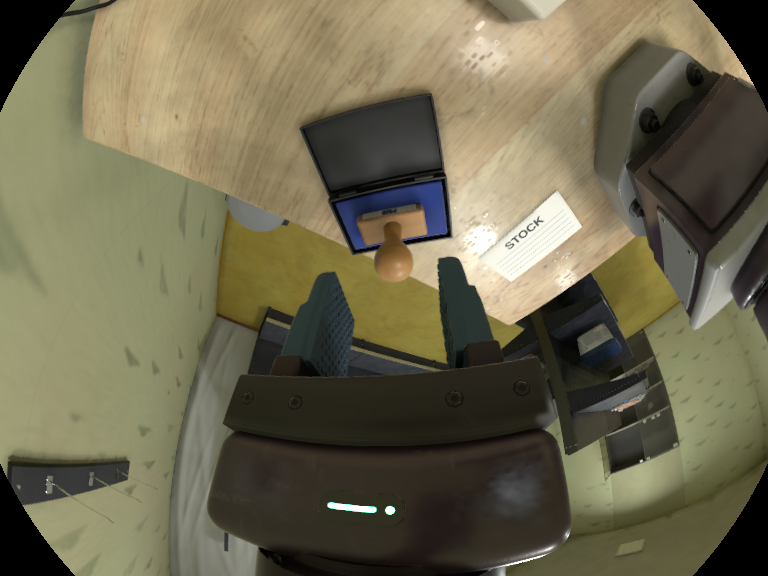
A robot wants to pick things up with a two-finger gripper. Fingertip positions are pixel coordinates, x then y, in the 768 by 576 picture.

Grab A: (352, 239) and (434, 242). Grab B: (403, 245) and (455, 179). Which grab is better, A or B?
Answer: A

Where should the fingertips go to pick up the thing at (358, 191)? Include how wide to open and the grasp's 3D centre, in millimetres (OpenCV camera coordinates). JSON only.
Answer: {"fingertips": [[369, 266], [430, 250]], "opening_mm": 56, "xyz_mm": [13, -25, 217]}

